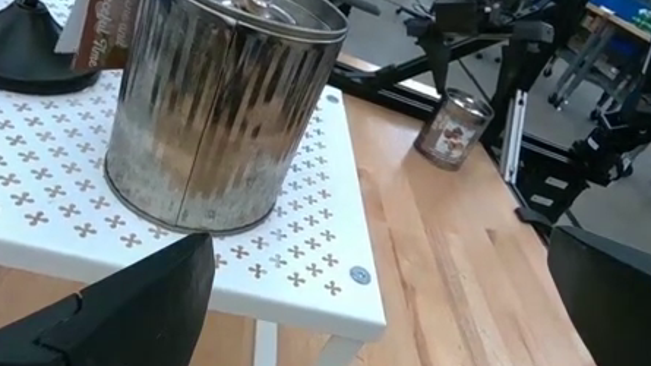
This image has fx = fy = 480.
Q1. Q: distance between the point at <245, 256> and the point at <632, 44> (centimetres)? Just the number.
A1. 451.9

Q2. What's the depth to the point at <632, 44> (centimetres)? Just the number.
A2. 374.5

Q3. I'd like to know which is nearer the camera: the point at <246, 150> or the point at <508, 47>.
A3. point at <246, 150>

